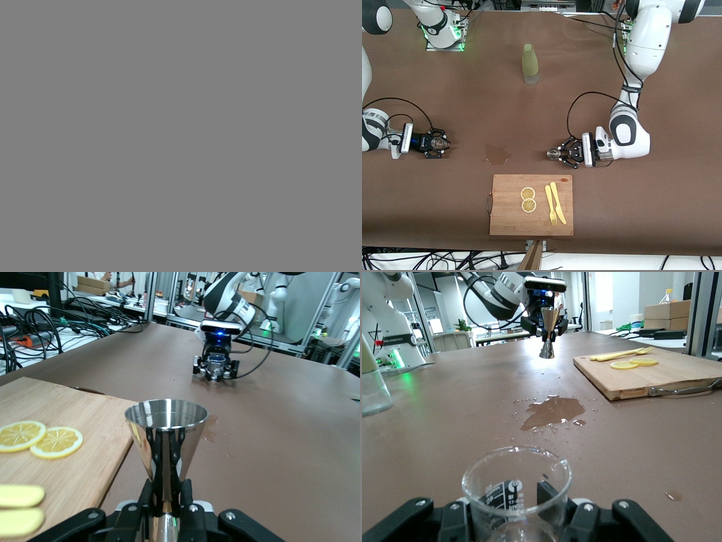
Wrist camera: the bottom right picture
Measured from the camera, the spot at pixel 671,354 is 0.518 m away.
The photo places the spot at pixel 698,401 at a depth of 0.304 m.
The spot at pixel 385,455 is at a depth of 0.282 m.
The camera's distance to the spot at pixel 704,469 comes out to 0.184 m.
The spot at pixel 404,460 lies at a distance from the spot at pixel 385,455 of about 0.043 m.
